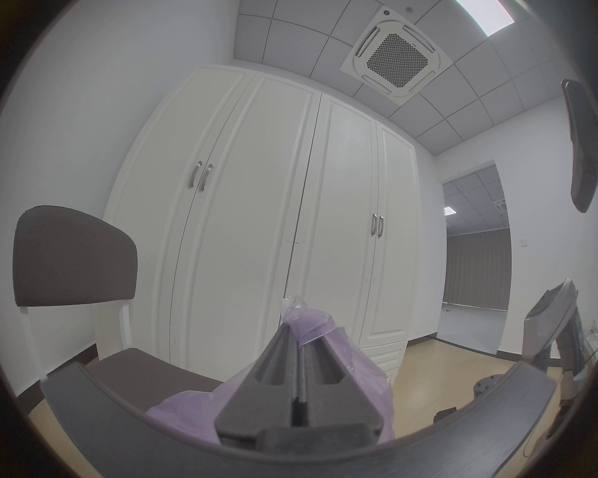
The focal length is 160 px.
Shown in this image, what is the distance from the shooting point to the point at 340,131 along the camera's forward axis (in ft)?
2.431

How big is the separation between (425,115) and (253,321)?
2850mm

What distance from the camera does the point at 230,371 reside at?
0.484 metres

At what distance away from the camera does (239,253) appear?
1.792 feet

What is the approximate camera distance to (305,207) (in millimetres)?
637

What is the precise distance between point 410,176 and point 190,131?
1.243 m

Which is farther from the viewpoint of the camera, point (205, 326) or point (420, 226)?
point (420, 226)

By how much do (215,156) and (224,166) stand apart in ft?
0.193

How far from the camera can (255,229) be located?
0.571 meters

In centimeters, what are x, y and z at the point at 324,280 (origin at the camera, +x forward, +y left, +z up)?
(63.3, -10.4, -16.3)

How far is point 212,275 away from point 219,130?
0.586 metres

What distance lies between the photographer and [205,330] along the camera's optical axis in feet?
1.575

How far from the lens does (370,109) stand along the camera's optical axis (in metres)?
1.669

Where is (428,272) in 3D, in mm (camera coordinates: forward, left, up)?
(1668, -1628, -409)

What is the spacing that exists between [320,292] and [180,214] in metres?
0.602

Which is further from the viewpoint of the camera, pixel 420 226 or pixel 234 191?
pixel 420 226

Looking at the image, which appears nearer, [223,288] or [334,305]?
[223,288]

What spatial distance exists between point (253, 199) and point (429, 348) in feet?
7.922

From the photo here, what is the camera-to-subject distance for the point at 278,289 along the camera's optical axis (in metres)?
0.575

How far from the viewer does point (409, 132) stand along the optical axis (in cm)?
182.5

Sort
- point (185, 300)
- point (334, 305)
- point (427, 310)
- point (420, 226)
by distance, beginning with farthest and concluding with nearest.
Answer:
1. point (427, 310)
2. point (420, 226)
3. point (334, 305)
4. point (185, 300)

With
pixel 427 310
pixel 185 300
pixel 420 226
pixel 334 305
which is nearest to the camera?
pixel 185 300

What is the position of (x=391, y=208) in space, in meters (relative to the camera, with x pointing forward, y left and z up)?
(0.789, -0.503, 0.167)
